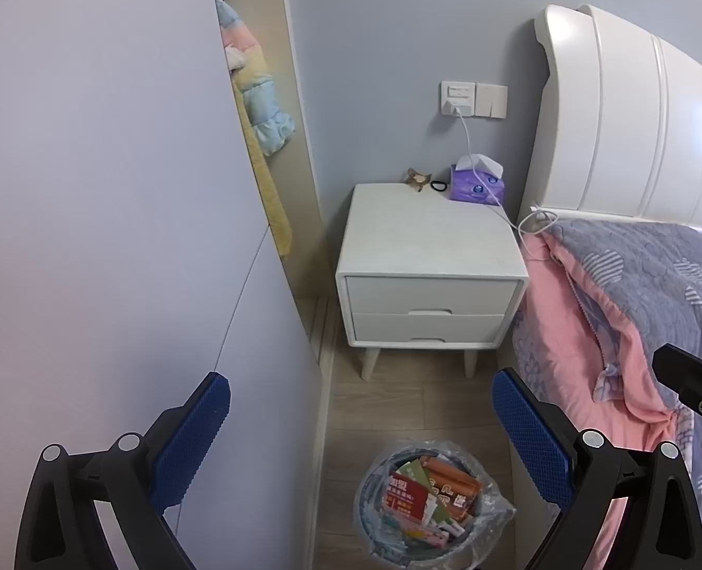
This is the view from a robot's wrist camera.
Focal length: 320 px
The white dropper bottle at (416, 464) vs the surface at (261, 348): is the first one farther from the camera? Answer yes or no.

I'd need a view that shows the white dropper bottle, and this one doesn't.

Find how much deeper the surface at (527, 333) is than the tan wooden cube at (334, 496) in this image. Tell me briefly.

The camera can't see the tan wooden cube from here.

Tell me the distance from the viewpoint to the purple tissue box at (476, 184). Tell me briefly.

Depth: 70.9 cm.

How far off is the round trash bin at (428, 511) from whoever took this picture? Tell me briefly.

I'd estimate 48.1 cm.

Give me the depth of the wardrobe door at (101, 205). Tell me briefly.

17.9 cm from the camera.

